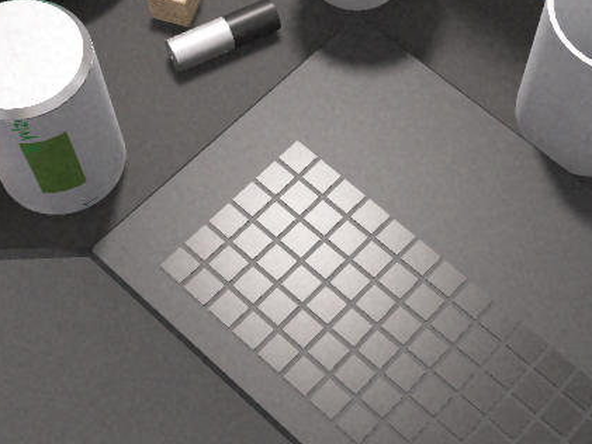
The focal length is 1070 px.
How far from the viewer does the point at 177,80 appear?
66.6 centimetres

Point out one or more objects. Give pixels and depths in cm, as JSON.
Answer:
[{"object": "laptop", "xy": [326, 360], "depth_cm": 56.8}, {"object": "can", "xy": [37, 104], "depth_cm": 52.9}, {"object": "battery", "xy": [222, 34], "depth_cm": 65.8}]

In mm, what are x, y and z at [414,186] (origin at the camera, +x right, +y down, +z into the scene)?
(69, -21, 616)

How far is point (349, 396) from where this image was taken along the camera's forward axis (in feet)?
1.833

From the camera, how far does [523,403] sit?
0.556 meters

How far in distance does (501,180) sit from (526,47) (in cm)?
10.7

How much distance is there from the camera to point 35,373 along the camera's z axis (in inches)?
17.83

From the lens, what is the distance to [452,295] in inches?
23.01

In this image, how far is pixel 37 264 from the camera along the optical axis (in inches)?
21.39

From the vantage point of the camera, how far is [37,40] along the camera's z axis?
1.793ft

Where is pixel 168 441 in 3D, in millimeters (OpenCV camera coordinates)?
(-56, 97, 469)

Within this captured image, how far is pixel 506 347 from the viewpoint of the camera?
0.570 metres
